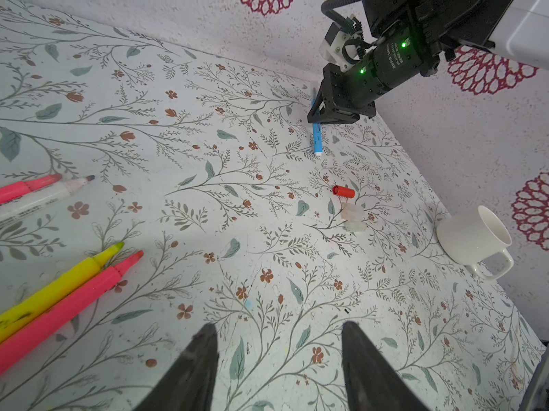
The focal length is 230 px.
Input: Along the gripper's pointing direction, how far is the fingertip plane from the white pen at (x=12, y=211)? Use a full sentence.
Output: Only counting the approach direction, the white pen at (x=12, y=211) is forward of the fingertip plane by 106 millimeters.
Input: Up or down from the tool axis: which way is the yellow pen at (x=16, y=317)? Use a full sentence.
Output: To aim directly at the yellow pen at (x=16, y=317), the end effector must shift, in its own frame, down.
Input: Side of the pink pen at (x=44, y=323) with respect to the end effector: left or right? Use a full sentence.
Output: With the gripper as reference, the pink pen at (x=44, y=323) sits to the left.
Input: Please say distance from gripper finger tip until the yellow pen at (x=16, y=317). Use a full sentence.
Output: Right now, the yellow pen at (x=16, y=317) is 195 millimeters from the gripper tips.
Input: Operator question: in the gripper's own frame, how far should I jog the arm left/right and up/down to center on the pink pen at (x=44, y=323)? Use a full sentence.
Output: The sideways and vertical offset from the gripper's axis to the pink pen at (x=44, y=323) is 168 millimeters left and 58 millimeters down.
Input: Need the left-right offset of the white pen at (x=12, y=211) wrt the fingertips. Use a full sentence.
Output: Measured left/right from the fingertips, the white pen at (x=12, y=211) sits 218 millimeters left.
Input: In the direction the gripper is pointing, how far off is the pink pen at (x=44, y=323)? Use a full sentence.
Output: The approach-axis offset between the TCP and the pink pen at (x=44, y=323) is 51 millimeters.
